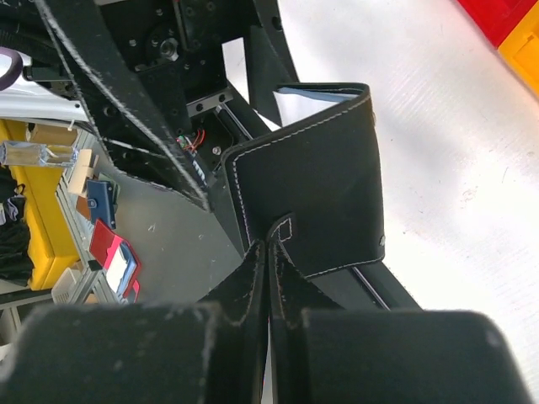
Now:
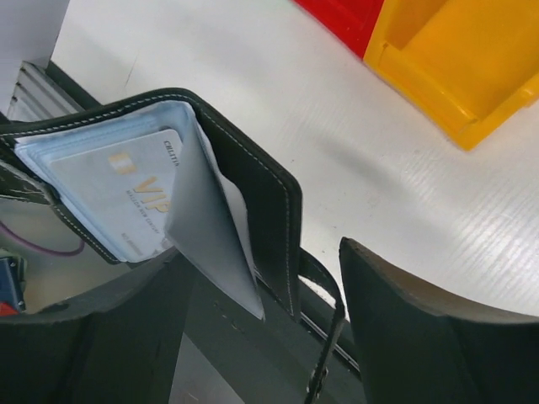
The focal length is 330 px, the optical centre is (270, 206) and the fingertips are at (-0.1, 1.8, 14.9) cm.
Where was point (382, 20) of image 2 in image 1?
[534, 13]
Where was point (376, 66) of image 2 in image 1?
[511, 57]
